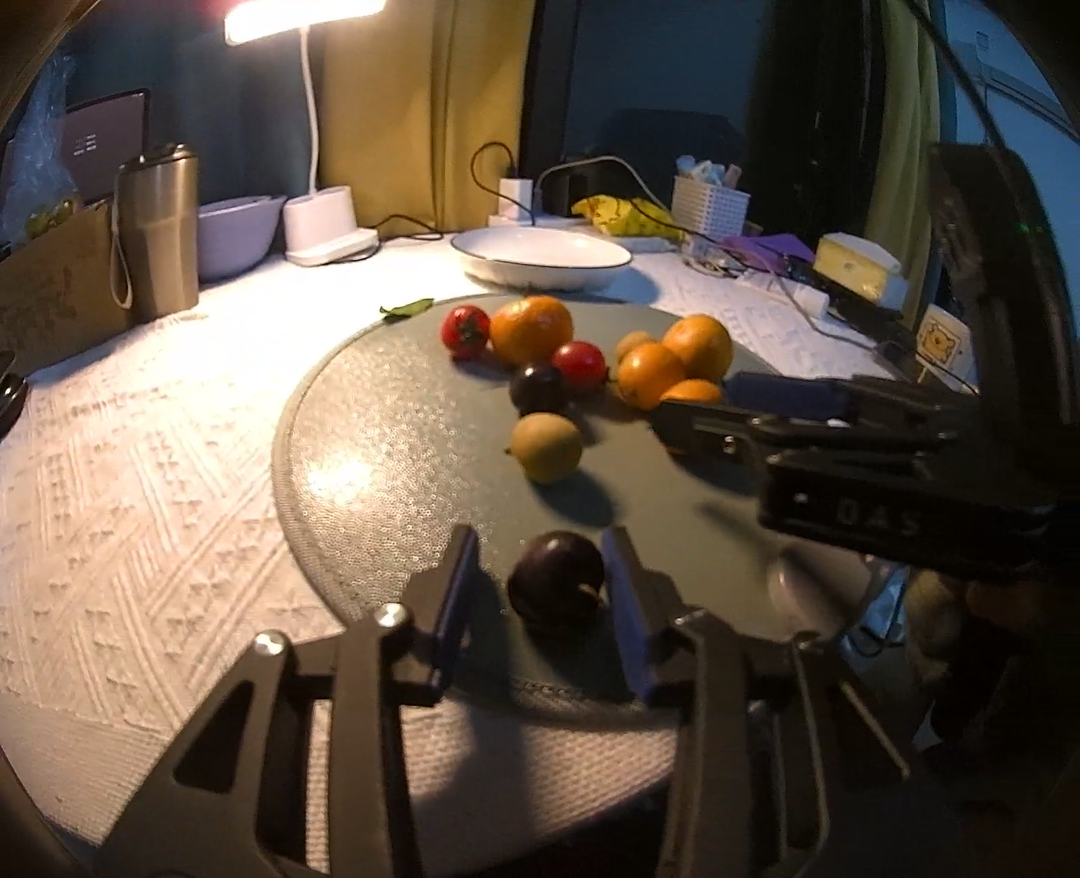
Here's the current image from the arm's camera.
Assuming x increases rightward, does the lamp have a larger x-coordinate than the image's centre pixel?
No.

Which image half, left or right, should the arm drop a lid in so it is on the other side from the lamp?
Right.

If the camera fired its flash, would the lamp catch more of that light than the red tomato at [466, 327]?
No.

